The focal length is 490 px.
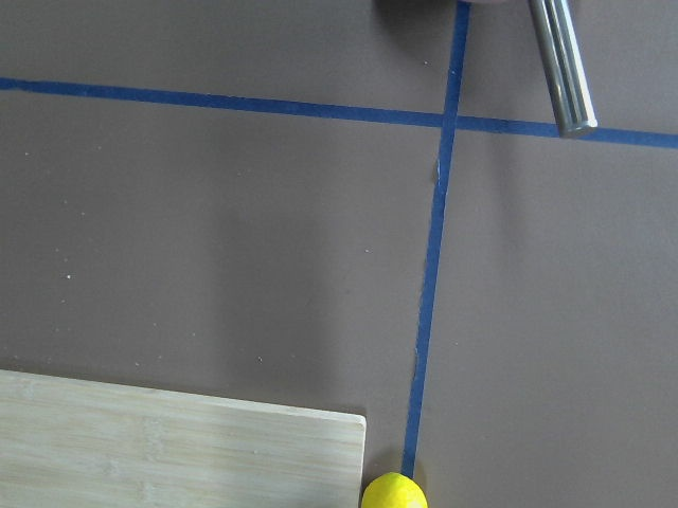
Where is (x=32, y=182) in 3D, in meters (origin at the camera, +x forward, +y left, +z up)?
(0.401, 0.253, 0.057)

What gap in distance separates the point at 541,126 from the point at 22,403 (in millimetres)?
466

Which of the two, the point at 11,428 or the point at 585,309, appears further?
the point at 11,428

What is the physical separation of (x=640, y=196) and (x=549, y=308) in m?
0.105

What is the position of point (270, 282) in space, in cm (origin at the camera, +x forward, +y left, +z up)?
(39.0, 5.6, -2.4)

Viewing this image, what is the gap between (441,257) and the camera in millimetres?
376

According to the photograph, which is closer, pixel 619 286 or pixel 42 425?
pixel 619 286

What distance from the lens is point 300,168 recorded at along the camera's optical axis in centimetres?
37.9

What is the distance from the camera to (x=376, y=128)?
0.371m

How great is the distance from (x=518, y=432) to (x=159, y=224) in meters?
0.329

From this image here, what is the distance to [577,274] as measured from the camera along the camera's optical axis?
1.208ft

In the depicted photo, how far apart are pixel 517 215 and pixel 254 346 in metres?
0.229

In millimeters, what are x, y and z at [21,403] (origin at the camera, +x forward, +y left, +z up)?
(402, 262, -125)

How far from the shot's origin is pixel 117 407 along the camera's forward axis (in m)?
0.395

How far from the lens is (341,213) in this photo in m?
0.379

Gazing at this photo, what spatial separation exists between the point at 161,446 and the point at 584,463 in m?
0.335

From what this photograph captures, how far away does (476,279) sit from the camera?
1.231 ft

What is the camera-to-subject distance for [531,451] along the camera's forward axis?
38.4 centimetres

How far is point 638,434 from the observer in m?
0.376

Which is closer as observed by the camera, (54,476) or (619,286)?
(619,286)

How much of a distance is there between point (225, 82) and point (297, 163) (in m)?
0.084
